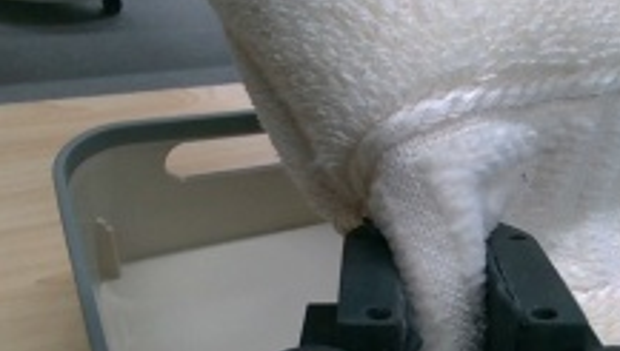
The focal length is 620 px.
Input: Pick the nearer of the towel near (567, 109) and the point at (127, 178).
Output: the towel near (567, 109)
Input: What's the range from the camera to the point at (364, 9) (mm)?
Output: approx. 94 millimetres
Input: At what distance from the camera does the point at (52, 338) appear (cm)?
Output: approx. 31.8 centimetres
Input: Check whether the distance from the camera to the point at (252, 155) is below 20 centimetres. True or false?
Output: false
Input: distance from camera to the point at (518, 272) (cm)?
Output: approx. 8.4 centimetres
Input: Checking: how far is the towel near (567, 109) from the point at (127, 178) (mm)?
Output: approx. 265 millimetres
